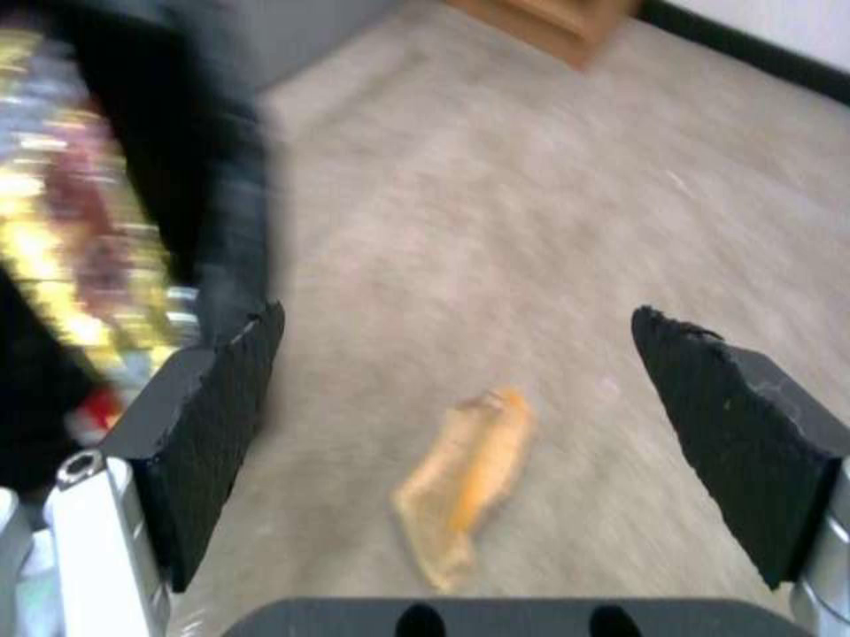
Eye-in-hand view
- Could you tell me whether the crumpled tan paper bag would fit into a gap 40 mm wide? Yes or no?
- No
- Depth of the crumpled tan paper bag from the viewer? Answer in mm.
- 448 mm
